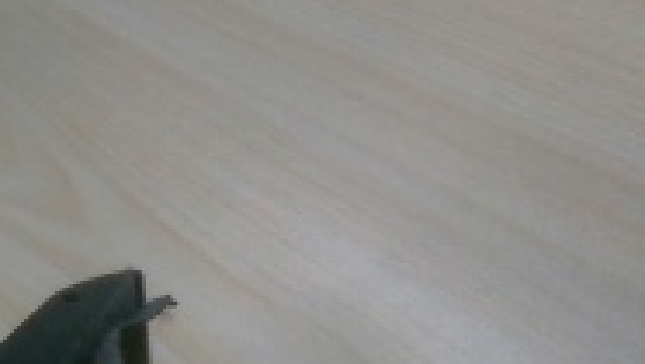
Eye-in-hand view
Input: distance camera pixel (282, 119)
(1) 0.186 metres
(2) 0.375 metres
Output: 1
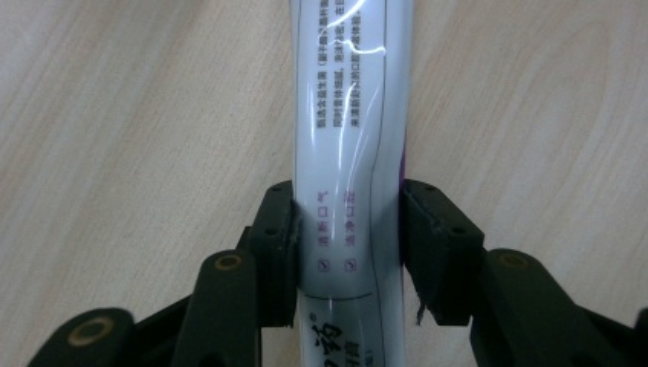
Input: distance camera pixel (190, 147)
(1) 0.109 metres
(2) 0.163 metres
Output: 1
